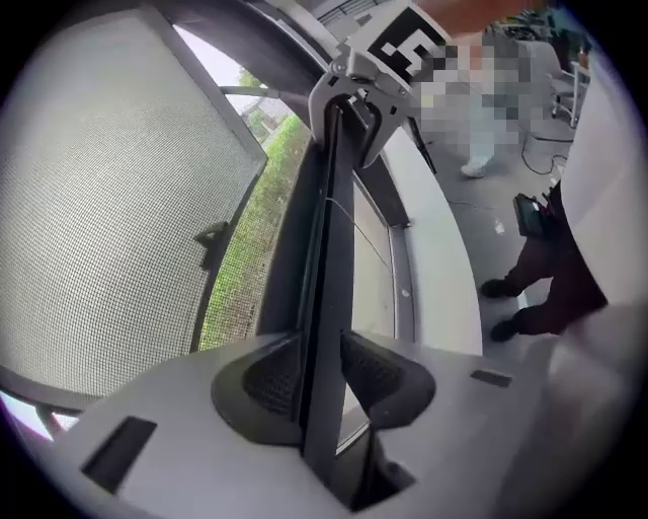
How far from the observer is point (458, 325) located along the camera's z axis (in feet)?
1.598

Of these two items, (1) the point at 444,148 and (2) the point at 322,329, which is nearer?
(2) the point at 322,329

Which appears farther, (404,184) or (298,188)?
(404,184)

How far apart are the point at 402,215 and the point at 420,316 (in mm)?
523

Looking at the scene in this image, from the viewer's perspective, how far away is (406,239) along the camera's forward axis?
0.793m

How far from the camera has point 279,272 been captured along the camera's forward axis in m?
0.112

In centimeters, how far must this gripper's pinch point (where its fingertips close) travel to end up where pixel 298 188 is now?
12.4

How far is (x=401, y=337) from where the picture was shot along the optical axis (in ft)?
1.910

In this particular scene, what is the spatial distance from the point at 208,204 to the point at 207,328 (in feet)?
1.032

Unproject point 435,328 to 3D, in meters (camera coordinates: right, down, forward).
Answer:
(0.494, 0.308, 0.543)

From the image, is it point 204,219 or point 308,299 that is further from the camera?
point 204,219

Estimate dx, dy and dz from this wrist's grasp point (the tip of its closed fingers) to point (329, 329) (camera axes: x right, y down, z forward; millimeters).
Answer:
(-2, 3, 3)

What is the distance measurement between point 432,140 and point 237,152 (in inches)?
80.43

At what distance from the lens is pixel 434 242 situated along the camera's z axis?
684 millimetres

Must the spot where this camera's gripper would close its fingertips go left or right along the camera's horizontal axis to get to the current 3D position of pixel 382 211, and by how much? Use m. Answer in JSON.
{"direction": "right", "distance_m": 0.307}

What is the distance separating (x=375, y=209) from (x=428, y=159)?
43.94 inches

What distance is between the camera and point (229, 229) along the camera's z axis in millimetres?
360

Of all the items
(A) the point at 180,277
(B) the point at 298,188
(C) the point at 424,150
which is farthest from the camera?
(C) the point at 424,150

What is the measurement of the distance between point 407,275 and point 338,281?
70.7cm

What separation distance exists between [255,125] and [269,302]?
61.1cm

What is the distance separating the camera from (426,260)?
26.89 inches

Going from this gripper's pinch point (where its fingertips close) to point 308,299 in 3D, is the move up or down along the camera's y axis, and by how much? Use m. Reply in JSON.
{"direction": "up", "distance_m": 0.022}

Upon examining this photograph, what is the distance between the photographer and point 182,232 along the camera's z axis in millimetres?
281

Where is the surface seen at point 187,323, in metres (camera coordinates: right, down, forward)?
(-0.297, 0.145, 0.258)

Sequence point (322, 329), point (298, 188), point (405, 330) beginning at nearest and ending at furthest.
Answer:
point (322, 329)
point (298, 188)
point (405, 330)

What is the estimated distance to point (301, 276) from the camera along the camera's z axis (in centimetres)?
12.0

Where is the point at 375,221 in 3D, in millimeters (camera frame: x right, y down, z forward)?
(281, -197, 781)
